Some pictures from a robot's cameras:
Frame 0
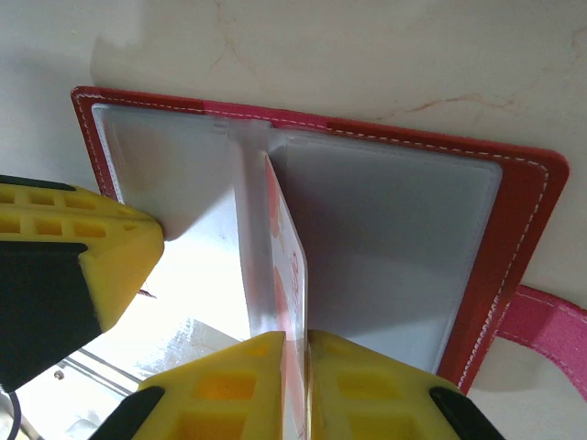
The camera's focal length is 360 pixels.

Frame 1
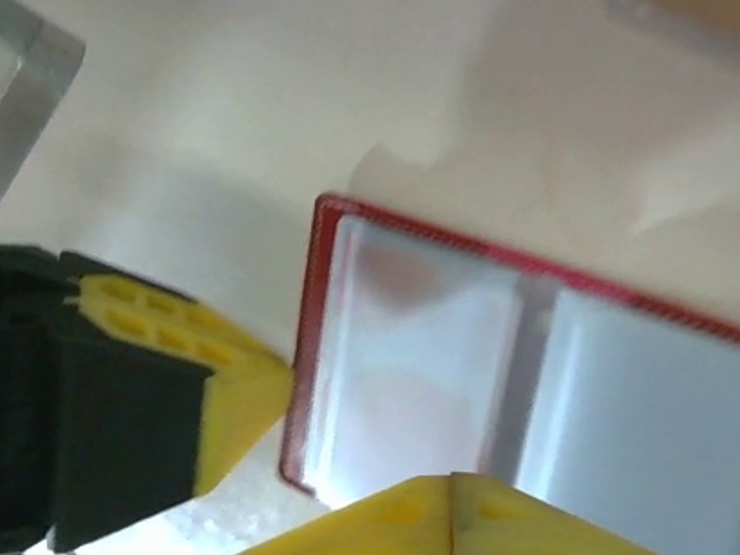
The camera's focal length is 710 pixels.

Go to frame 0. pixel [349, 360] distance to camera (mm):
74
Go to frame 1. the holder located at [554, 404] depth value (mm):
180
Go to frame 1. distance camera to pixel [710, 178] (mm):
156
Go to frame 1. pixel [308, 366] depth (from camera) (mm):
238
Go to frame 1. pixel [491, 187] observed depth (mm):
190
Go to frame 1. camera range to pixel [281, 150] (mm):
233
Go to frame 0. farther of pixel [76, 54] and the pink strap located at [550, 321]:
pixel [76, 54]
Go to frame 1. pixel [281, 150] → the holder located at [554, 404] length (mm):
118
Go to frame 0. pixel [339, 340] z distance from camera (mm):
83
